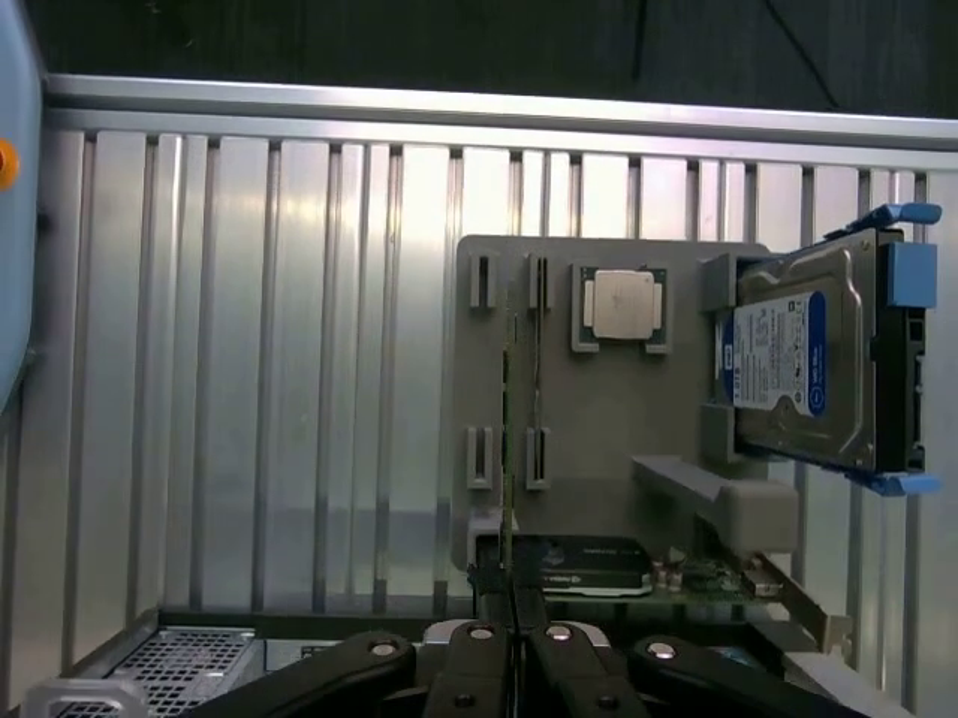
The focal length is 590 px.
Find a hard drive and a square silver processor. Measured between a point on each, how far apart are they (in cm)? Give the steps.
Hard drive: pixel (819, 377), depth ≈ 27.2 cm
Square silver processor: pixel (623, 292), depth ≈ 37.0 cm
Offset across the image ≈ 8.5 cm
Depth offset = 37.0 - 27.2 = 9.8 cm
Straight-line distance = √(offset across the image² + depth offset²) = √(8.5² + 9.8²) = 13.0 cm
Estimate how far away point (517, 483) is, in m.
0.377
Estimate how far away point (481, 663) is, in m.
0.096
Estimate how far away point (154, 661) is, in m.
0.333
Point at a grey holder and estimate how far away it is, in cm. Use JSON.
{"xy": [753, 515], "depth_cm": 24.6}
